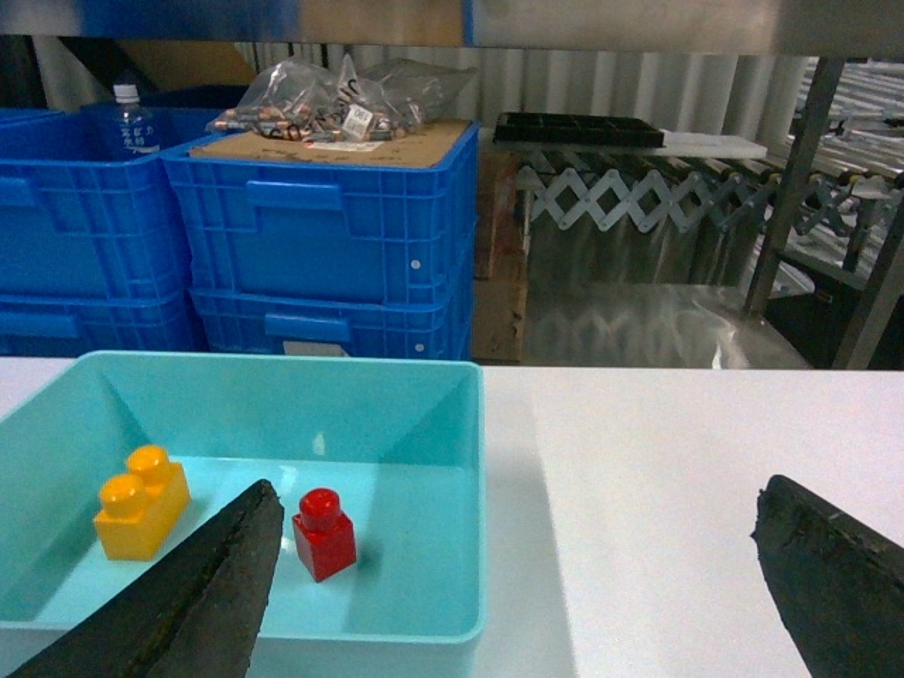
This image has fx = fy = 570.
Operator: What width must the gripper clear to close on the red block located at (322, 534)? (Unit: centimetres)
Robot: 3.9
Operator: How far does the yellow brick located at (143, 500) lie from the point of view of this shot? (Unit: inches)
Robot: 14.9
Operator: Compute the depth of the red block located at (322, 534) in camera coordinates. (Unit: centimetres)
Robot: 36.8
